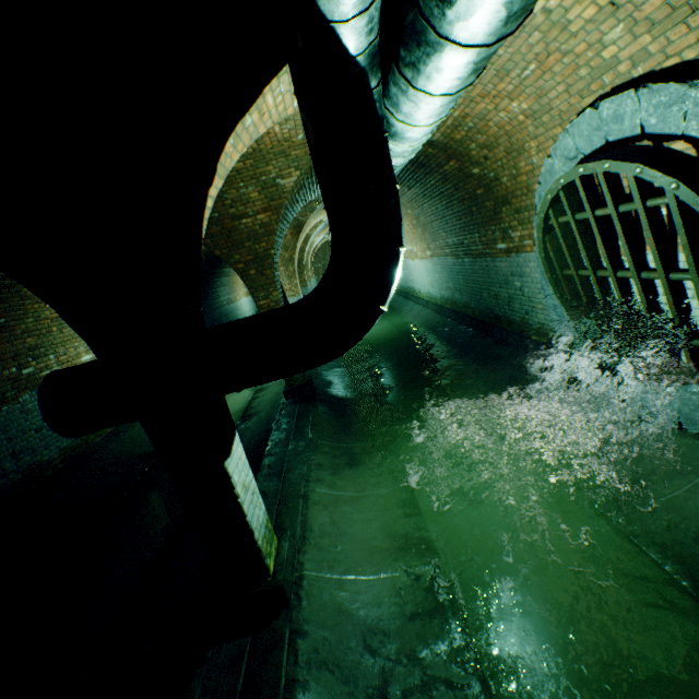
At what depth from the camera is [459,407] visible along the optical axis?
21.0 feet

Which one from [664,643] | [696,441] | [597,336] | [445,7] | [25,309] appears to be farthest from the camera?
[25,309]

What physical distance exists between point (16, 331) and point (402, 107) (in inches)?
315

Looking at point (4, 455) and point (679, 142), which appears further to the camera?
point (4, 455)

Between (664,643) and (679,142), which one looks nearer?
(664,643)

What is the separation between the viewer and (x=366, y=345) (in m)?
12.4

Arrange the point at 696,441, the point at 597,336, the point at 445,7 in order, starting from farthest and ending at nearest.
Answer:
the point at 597,336 → the point at 696,441 → the point at 445,7

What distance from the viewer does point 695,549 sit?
284cm

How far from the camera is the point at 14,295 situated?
252 inches

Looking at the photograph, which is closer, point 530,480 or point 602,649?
point 602,649

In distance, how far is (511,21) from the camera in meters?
1.52

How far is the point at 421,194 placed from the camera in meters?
8.96

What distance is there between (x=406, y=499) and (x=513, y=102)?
4.92 metres

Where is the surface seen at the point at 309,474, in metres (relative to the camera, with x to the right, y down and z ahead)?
(-0.54, 1.71, 4.77)

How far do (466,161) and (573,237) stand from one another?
265cm

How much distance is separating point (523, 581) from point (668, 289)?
9.85 feet

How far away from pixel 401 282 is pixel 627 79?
48.1 feet

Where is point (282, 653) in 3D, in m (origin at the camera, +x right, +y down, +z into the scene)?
(-0.50, 2.27, 2.61)

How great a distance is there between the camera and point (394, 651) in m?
2.69

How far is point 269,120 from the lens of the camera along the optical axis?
10.9 feet

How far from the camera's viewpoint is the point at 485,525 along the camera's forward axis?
3.79 m

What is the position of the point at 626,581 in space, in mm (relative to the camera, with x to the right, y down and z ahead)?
(2288, 1918, 2889)

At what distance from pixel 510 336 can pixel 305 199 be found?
5378 mm
